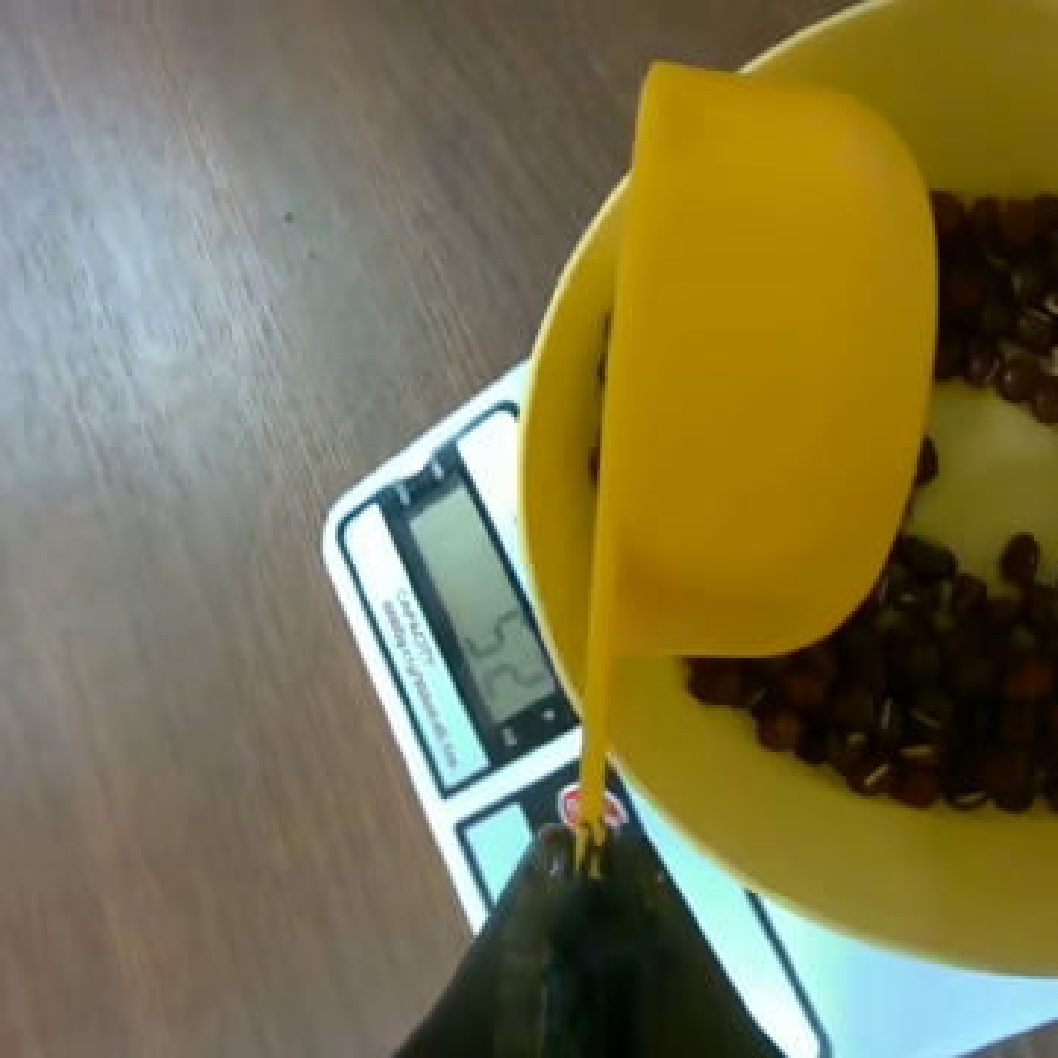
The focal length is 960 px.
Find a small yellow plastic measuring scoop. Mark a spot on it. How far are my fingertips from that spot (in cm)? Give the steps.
Where the fingertips would meet: at (600, 878), depth ≈ 9.5 cm
Small yellow plastic measuring scoop: at (774, 351), depth ≈ 9.4 cm
Forward = object depth − fingertip depth = 9.4 − 9.5 = -0.1 cm
Right of the fingertips ≈ 1.7 cm
Down from the fingertips ≈ -5.2 cm
Distance = √(forward² + right² + down²) = √((-0.1)² + 1.7² + (-5.2)²) = 5.5 cm
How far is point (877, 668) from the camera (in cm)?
14.5
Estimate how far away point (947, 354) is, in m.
0.153
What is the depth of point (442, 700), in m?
0.206
